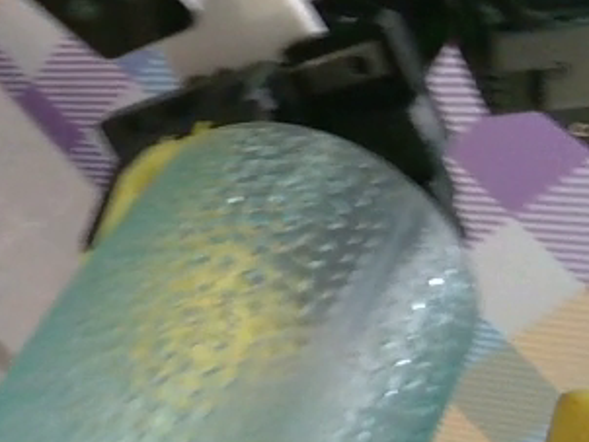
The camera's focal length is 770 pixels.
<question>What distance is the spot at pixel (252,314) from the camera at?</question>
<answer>approx. 12.0 cm</answer>
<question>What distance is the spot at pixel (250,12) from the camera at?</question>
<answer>approx. 21.5 cm</answer>
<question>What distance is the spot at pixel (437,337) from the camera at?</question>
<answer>approx. 13.6 cm</answer>
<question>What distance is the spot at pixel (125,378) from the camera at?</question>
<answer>approx. 11.0 cm</answer>
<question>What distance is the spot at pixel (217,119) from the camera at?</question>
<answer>approx. 20.3 cm</answer>
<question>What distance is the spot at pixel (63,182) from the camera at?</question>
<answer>approx. 71.6 cm</answer>
